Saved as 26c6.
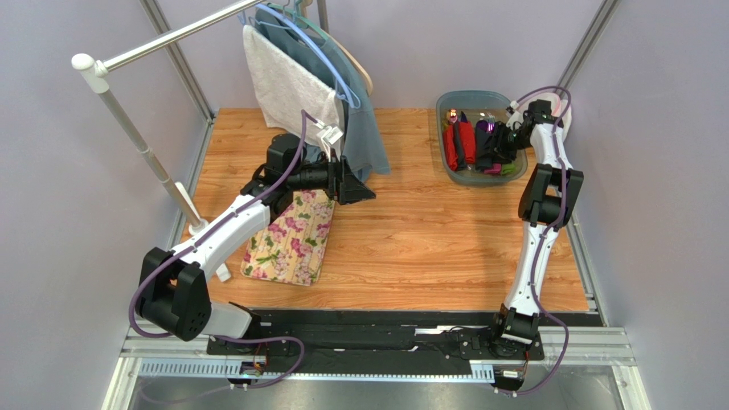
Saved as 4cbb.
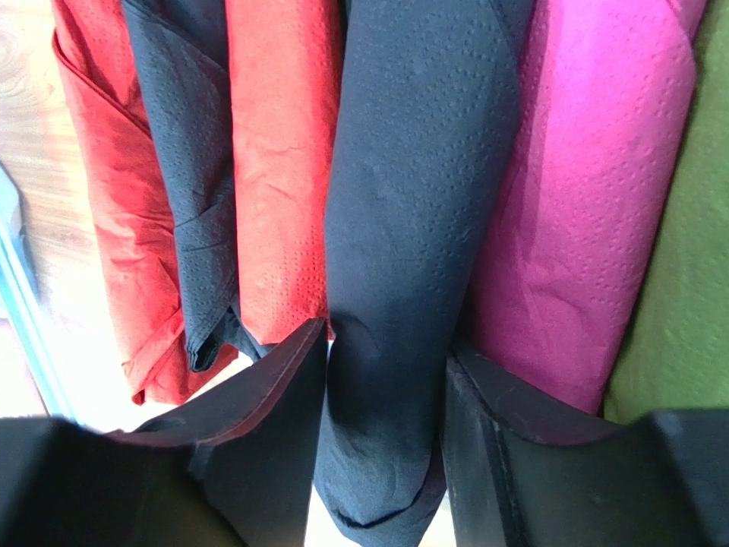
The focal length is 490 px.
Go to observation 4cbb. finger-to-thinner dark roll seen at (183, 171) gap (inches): 3
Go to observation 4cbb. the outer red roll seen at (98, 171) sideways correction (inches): 4 to the left
